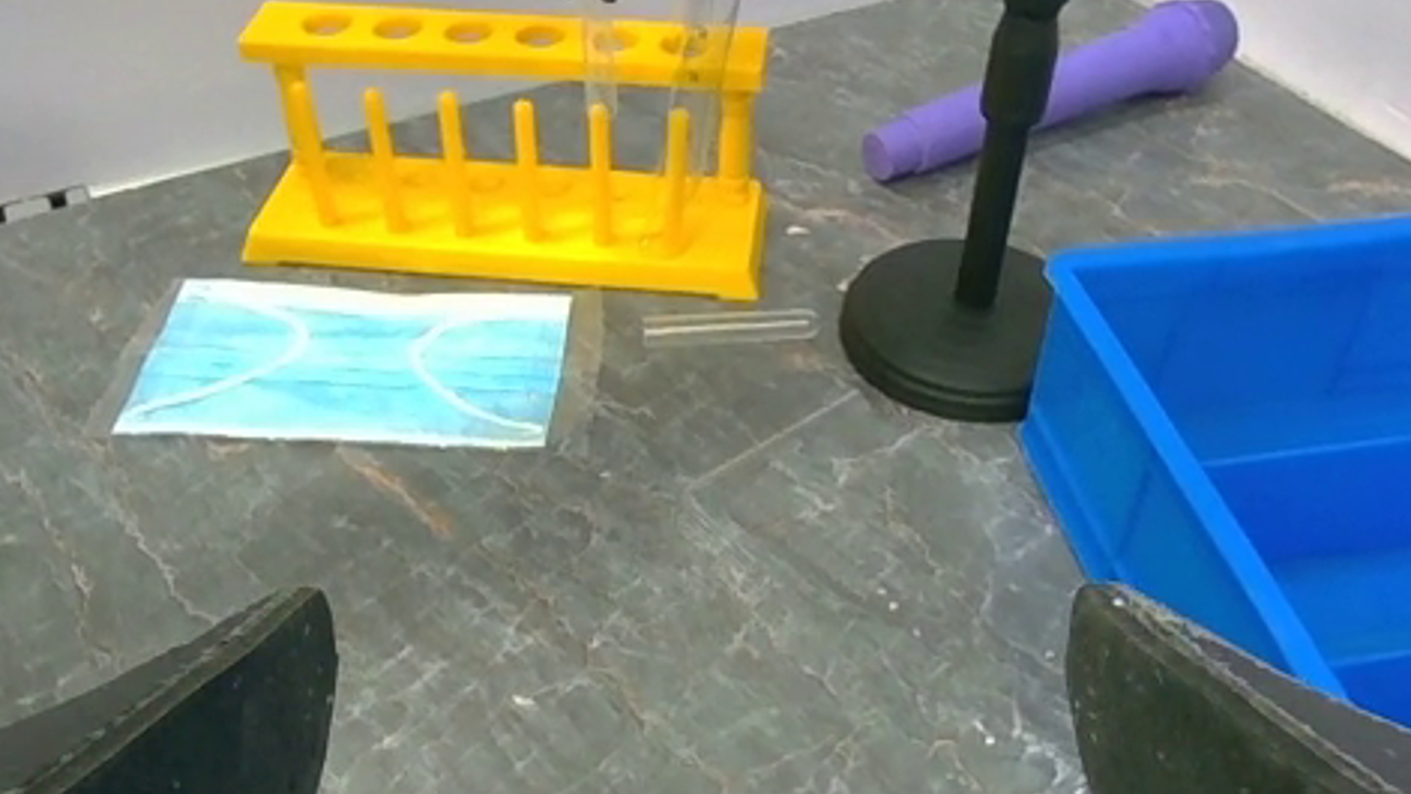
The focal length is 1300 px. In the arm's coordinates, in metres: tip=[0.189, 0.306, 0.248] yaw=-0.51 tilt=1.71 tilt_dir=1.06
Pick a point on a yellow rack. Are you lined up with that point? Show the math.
Yellow rack: at (600, 226)
Going straight down, the gripper lands: below the image
Gap right in the image ≈ -0.043 m
Gap up in the image ≈ 0.396 m
Image right, in the arm's axes = (cos(yaw), sin(yaw)) = (cos(-0.51), sin(-0.51)) = (0.873, -0.488)
Image up, in the arm's axes = (-sin(yaw), cos(yaw)) = (0.488, 0.873)
Move = gap right * image right + gap up * image up = -0.043 * (0.873, -0.488) + 0.396 * (0.488, 0.873) = (0.156, 0.367) m
Goal = tip + move = (0.189, 0.306) + (0.156, 0.367) = (0.345, 0.673) m
Distance to move = sqrt(0.156^2 + 0.367^2) = 0.399 m
Lined up (within 0.02 m)? 0.399 >= 0.02, so no
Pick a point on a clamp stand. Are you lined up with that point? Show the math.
Clamp stand: at (945, 301)
Going straight down, the gripper lands: below the image
Gap right in the image ≈ 0.106 m
Gap up in the image ≈ 0.355 m
Image right, in the arm's axes = (cos(yaw), sin(yaw)) = (cos(-0.51), sin(-0.51)) = (0.873, -0.488)
Image up, in the arm's axes = (-sin(yaw), cos(yaw)) = (0.488, 0.873)
Move = gap right * image right + gap up * image up = 0.106 * (0.873, -0.488) + 0.355 * (0.488, 0.873) = (0.266, 0.258) m
Goal = tip + move = (0.189, 0.306) + (0.266, 0.258) = (0.455, 0.564) m
Distance to move = sqrt(0.266^2 + 0.258^2) = 0.371 m
Lined up (within 0.02 m)? 0.371 >= 0.02, so no
